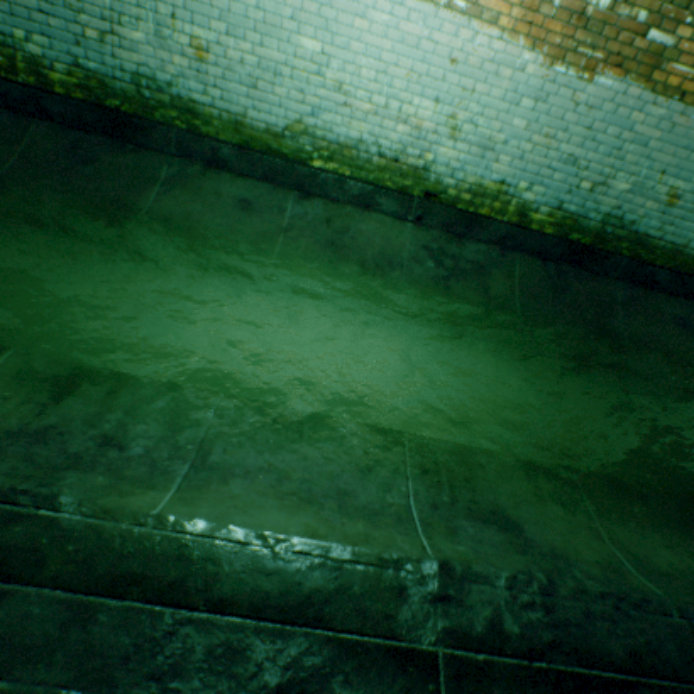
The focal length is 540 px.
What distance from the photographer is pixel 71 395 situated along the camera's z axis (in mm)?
3257

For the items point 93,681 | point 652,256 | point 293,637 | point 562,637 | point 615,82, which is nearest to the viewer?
point 93,681

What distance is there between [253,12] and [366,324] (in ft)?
9.71

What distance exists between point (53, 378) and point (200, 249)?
2051mm

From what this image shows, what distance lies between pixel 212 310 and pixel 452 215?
286cm

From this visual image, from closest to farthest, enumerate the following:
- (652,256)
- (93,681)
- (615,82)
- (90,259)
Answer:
(93,681)
(90,259)
(615,82)
(652,256)

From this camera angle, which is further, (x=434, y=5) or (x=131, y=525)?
(x=434, y=5)

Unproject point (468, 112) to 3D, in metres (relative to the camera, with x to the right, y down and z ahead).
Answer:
(1.22, -2.29, 5.45)

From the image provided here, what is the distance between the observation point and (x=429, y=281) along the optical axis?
5.54 metres

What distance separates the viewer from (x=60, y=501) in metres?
2.30

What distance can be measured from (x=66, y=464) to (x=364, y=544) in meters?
1.47

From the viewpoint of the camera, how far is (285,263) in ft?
17.1

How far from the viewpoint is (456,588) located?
2.34 metres

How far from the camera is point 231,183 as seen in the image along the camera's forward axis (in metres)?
5.73

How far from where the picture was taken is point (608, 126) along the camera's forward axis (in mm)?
5388

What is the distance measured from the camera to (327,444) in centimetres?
338

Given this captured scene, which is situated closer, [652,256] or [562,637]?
[562,637]

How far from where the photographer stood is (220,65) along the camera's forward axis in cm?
542

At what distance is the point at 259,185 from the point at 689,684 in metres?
5.33

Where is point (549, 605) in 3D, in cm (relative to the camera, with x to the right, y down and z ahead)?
(94, 120, 236)

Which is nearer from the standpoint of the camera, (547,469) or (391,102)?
(547,469)

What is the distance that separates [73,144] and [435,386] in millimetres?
4214

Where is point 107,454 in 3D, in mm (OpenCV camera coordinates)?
(-1216, 562, 2847)
